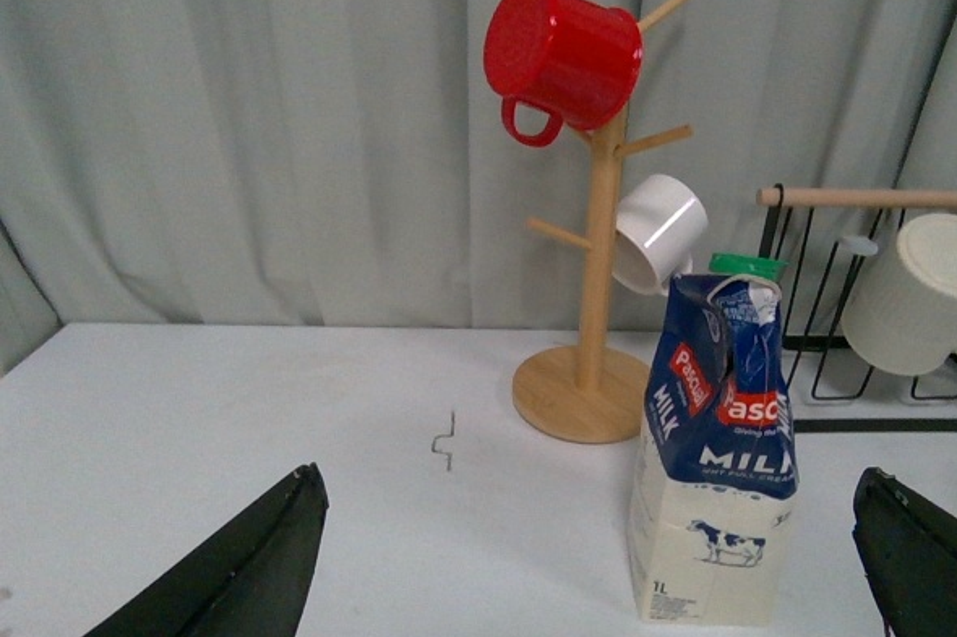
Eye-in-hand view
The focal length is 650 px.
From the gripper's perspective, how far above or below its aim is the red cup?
2.7 centimeters up

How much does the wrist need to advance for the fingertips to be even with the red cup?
30.1 centimeters

